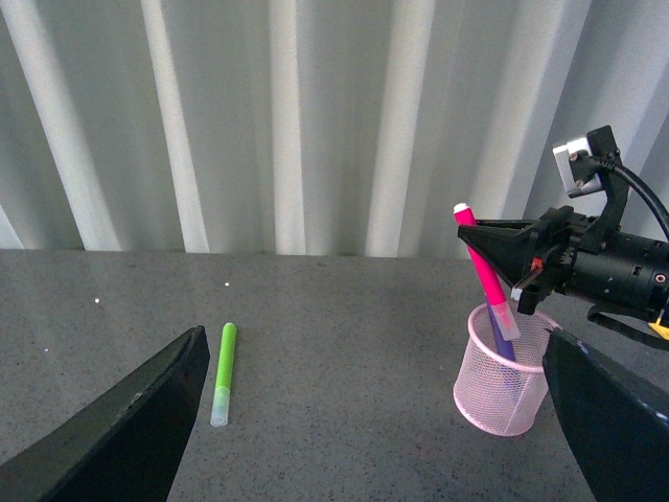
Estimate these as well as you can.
Operator: If I'm looking through this camera, how far away is the pink pen at (x=463, y=214)?
Robot: 0.322 m
Operator: Which way must you shift to be aligned with the pink pen at (x=463, y=214): left or right?
Robot: right
